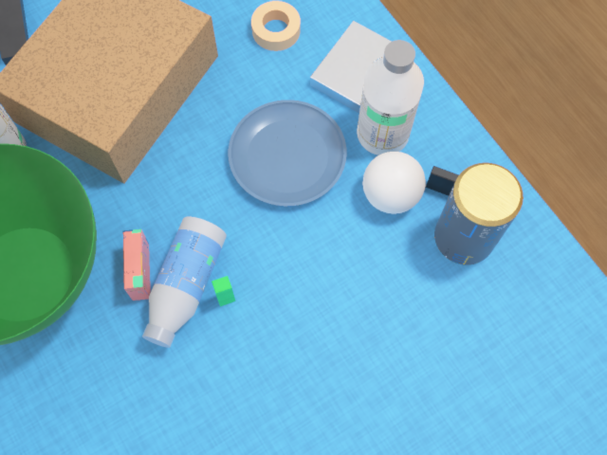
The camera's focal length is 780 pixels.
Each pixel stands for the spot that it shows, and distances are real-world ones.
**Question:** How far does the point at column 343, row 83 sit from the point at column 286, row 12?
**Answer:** roughly 0.119m

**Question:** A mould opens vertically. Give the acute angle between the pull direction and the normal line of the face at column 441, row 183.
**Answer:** roughly 90 degrees

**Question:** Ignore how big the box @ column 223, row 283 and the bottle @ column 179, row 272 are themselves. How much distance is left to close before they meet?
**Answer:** roughly 0.009m

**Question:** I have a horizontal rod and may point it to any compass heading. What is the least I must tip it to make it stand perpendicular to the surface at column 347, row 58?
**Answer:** roughly 90 degrees

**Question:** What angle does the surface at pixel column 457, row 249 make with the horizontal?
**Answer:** roughly 90 degrees

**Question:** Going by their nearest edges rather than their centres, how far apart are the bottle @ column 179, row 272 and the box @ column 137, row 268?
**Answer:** roughly 0.005m

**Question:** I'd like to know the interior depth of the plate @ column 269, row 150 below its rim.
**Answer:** roughly 0.011m

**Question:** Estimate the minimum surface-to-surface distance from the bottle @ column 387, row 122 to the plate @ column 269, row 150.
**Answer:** roughly 0.018m

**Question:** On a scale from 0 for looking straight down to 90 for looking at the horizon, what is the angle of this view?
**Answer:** roughly 21 degrees

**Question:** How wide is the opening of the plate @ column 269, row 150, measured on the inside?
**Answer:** roughly 0.126m

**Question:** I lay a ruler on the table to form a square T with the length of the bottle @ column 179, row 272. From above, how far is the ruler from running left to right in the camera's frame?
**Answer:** roughly 19 degrees

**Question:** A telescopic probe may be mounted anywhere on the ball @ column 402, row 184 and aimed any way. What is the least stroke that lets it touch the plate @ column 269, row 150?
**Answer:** roughly 0.028m

